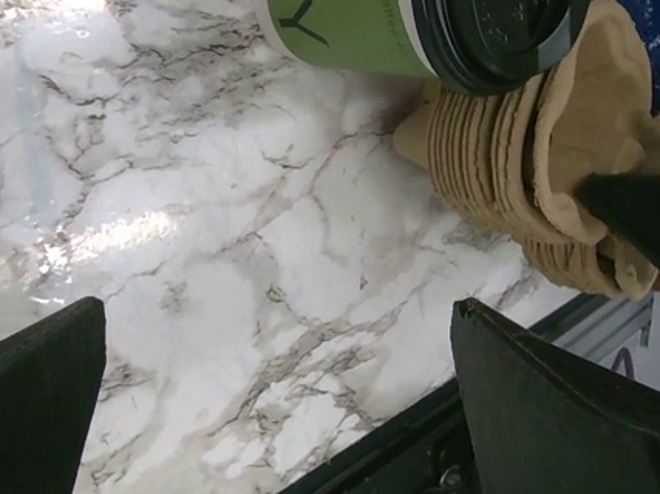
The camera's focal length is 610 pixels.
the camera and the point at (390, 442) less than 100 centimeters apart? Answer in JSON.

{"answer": true}

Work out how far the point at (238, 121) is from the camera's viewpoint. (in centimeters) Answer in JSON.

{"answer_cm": 28.7}

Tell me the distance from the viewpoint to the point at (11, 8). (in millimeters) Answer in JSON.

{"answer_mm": 210}

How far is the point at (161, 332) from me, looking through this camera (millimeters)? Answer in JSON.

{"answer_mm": 280}

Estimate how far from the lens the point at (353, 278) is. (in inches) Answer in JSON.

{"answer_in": 14.4}

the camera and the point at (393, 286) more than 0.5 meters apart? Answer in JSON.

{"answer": false}

